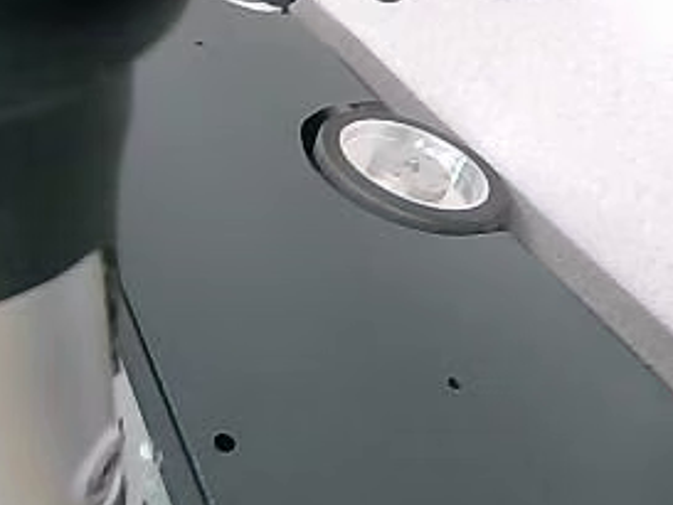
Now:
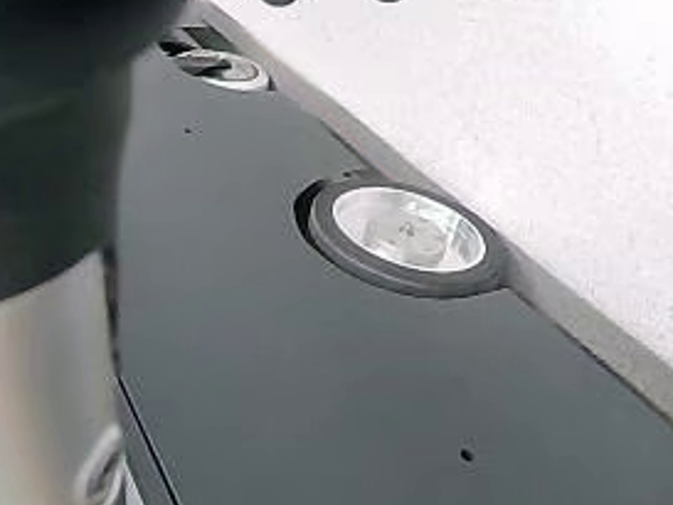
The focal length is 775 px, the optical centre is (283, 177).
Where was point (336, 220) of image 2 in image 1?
[342, 148]
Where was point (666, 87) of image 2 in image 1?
out of view
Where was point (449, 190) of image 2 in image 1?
[457, 131]
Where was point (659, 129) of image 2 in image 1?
out of view
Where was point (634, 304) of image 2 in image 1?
[633, 258]
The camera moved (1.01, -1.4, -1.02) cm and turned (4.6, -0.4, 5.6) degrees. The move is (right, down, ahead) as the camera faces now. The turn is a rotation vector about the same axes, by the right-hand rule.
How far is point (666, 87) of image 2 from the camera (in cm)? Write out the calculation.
Same point in image 1: out of view, so can't triangulate
Depth ≈ 58.9 cm
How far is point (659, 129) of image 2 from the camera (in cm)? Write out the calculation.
Same point in image 1: out of view, so can't triangulate
Depth ≈ 59.7 cm
